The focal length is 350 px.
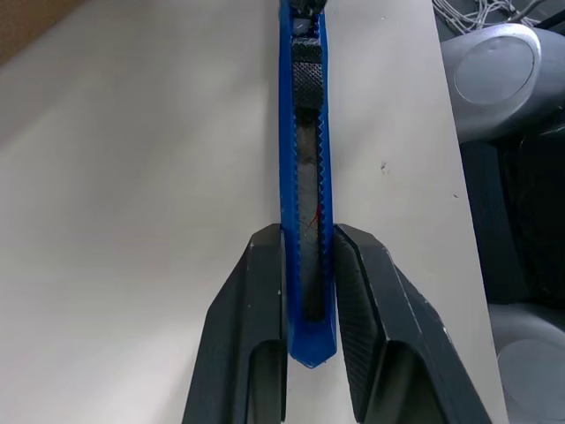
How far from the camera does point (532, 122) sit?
10.55 inches

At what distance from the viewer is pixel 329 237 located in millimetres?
95

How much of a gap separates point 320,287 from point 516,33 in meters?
0.281

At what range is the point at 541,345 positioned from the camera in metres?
0.253

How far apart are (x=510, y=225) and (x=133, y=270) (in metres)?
0.310

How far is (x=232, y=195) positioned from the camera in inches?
4.07

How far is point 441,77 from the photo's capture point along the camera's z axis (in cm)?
12.7

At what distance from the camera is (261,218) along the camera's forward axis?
0.101 metres

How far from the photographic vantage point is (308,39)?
11.1cm

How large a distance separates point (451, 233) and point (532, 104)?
8.41 inches

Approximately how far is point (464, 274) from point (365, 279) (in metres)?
0.059

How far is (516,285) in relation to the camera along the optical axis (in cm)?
29.4

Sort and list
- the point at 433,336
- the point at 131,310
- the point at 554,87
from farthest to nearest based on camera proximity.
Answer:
the point at 554,87
the point at 131,310
the point at 433,336

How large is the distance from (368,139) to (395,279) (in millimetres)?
58

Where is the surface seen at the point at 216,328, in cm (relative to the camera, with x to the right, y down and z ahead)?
(-1.2, 2.1, 6.3)

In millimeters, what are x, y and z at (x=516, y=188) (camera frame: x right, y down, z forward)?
(197, -22, 289)

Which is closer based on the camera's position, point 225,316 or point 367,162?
point 225,316

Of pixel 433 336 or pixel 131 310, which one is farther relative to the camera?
pixel 131 310

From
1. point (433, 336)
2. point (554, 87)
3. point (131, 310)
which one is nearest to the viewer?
point (433, 336)

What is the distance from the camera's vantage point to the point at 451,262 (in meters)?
0.111

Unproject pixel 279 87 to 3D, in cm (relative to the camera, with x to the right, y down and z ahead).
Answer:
(-0.1, -4.0, 10.9)

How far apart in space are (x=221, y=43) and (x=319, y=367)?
4.11 inches

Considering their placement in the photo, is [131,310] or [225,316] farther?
[131,310]
